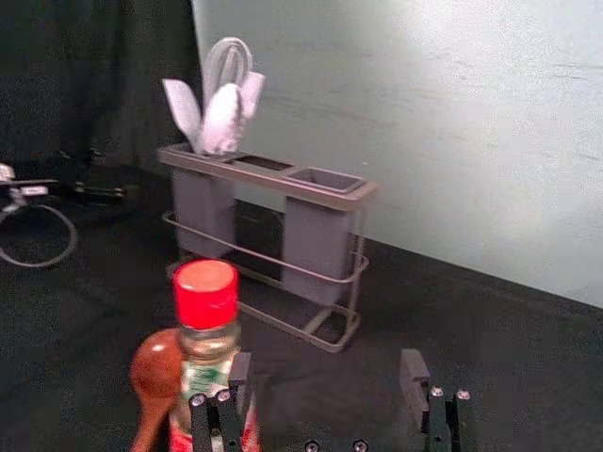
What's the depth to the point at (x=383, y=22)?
75.1 centimetres
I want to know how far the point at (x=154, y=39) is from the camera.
89.3 centimetres
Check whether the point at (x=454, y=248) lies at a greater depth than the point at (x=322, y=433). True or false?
true
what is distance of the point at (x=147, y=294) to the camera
42.9 centimetres
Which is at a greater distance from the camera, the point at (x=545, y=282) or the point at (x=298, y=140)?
the point at (x=298, y=140)
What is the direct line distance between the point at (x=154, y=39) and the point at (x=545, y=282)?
104.7 centimetres
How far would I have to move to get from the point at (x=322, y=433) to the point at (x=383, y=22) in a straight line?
75.6 centimetres
